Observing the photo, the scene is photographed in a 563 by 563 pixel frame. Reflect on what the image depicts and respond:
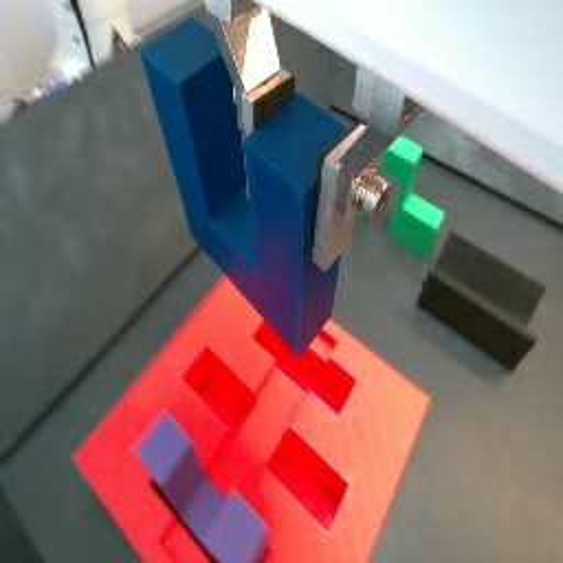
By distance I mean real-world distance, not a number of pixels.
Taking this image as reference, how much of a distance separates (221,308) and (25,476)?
0.752ft

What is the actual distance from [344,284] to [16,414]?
1.263 ft

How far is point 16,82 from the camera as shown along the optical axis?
0.714 meters

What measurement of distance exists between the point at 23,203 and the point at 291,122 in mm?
350

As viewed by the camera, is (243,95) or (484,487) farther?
(484,487)

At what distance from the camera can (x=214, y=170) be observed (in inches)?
7.62

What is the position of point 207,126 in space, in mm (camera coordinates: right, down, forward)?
(-34, -61, 176)

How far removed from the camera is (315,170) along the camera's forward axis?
0.126 metres

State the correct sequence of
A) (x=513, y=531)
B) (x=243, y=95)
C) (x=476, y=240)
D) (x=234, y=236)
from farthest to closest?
(x=476, y=240), (x=513, y=531), (x=234, y=236), (x=243, y=95)

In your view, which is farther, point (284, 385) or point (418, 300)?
point (418, 300)

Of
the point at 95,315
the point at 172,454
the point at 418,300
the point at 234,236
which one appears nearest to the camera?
the point at 234,236

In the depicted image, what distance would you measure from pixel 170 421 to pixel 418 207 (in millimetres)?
376

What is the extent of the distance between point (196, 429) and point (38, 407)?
0.188 meters

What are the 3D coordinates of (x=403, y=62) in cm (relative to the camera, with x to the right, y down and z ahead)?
(2.6, -3.4, 7.0)

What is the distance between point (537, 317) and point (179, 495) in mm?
450

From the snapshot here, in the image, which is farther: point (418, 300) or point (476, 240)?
point (476, 240)

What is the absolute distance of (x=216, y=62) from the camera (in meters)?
0.163

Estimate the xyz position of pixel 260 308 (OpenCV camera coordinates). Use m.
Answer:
(-0.009, 0.012, 0.216)

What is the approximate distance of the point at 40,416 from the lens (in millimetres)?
364

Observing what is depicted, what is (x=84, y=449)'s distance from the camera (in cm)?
29.7

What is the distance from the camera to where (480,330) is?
1.300 feet

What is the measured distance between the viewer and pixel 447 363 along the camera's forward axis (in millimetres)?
401

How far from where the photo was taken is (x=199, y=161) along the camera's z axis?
0.597 ft
